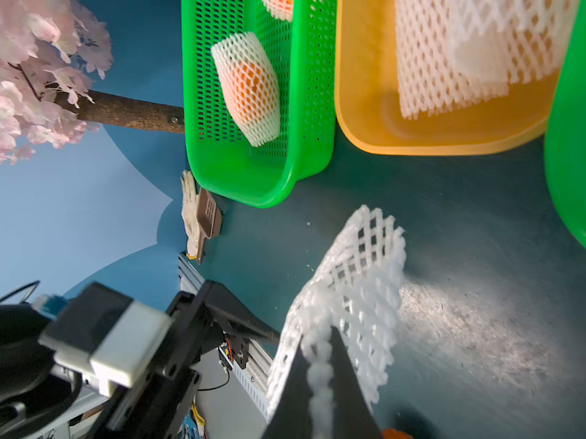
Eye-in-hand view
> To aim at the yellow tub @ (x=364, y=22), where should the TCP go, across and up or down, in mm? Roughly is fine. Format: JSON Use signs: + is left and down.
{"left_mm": -43, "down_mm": -128}
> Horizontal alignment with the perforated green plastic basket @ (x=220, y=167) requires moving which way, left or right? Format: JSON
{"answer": "left"}
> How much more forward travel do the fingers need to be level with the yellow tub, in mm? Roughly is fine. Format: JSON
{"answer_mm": 209}
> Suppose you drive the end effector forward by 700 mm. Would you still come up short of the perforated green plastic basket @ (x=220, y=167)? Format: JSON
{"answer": false}
